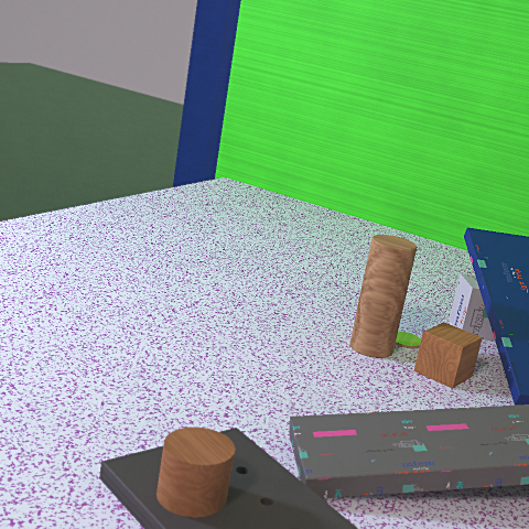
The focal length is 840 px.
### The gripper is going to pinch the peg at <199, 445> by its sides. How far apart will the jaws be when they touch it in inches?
1

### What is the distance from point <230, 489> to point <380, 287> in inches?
8

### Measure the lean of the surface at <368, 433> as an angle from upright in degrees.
82

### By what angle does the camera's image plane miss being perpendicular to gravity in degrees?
72

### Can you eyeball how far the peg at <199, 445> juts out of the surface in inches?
1

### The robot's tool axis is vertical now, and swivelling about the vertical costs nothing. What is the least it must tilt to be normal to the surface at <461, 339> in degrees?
1

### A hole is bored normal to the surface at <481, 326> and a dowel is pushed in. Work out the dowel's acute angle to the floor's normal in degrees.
90

